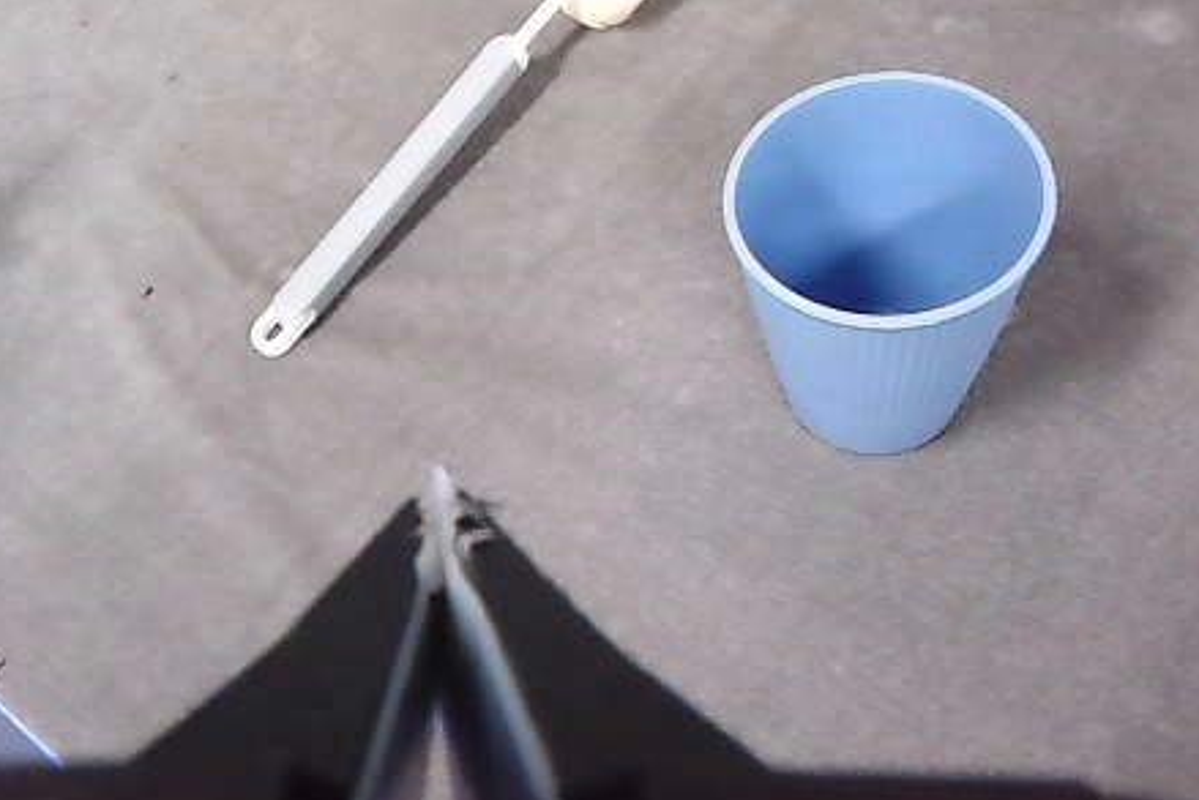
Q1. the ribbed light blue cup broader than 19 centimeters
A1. no

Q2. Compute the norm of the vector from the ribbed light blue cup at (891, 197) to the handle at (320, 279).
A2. 21.5 centimeters

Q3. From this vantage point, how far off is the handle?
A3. 48.5 centimeters

